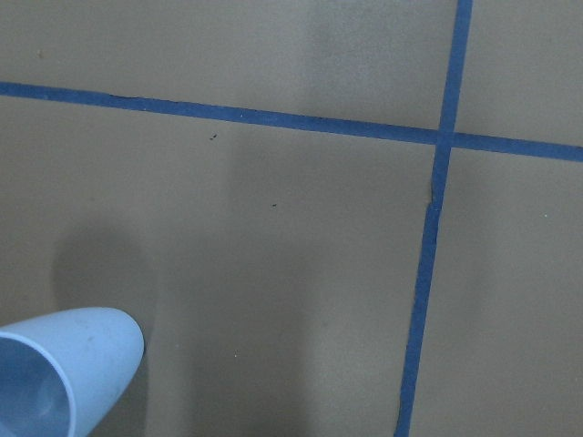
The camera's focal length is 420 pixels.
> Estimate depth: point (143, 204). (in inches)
Roughly 12.0 inches.
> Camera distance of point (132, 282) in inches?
Roughly 12.1 inches.
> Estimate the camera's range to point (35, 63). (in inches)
Roughly 12.1 inches.
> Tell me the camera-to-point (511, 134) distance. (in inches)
Roughly 11.1 inches.
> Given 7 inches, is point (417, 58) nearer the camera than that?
No.
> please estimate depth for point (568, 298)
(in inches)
Roughly 11.1 inches.
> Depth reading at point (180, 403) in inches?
Roughly 12.1 inches.
